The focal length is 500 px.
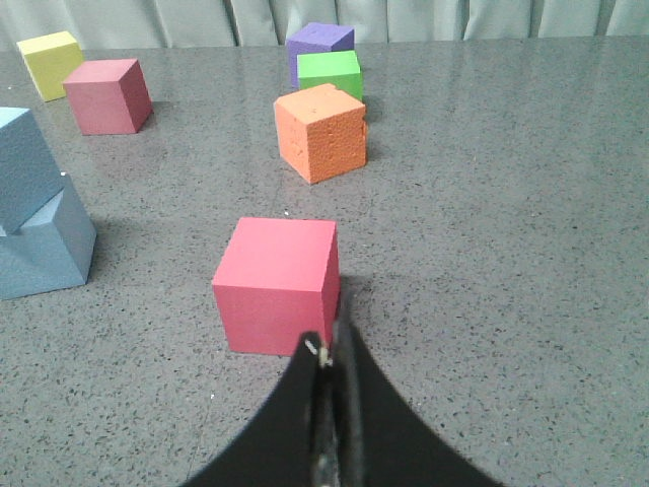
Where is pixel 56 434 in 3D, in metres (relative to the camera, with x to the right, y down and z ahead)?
(-0.145, 0.111, 0.276)

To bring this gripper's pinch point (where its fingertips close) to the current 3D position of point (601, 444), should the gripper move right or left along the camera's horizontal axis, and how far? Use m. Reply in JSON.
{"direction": "right", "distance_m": 0.138}

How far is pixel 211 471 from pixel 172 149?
482mm

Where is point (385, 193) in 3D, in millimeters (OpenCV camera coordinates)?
(56, -33, 431)

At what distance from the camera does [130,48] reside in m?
0.767

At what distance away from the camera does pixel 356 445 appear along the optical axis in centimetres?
7.1

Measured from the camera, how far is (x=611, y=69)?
595mm

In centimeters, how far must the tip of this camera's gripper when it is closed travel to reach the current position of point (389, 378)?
18.4

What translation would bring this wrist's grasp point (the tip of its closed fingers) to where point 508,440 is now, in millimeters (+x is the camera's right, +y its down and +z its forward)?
(93, 75, 141)

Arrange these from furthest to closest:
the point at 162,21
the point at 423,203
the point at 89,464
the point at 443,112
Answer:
1. the point at 162,21
2. the point at 443,112
3. the point at 423,203
4. the point at 89,464

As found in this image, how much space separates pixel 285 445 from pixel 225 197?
383 mm

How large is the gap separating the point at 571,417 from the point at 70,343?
0.986 ft

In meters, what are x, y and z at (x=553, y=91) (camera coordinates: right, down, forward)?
(0.258, -0.155, 0.559)

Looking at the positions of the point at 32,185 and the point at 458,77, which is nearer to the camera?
the point at 32,185

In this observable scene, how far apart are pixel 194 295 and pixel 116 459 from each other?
0.380ft

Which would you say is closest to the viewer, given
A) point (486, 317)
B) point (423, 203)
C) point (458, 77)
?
point (486, 317)

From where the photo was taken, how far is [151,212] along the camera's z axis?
0.430 m

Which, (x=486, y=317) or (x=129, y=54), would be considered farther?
(x=129, y=54)

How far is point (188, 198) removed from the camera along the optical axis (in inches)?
17.44

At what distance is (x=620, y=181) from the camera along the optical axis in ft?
1.387

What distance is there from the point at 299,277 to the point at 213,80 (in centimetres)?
45.1

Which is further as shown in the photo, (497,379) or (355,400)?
(497,379)

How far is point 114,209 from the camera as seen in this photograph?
438 millimetres

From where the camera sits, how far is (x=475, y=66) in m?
0.628

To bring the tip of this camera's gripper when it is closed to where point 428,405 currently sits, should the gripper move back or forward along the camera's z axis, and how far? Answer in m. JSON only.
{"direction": "forward", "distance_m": 0.159}

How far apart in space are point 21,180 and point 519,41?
2.068 ft

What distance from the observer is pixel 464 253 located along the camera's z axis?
36.6cm
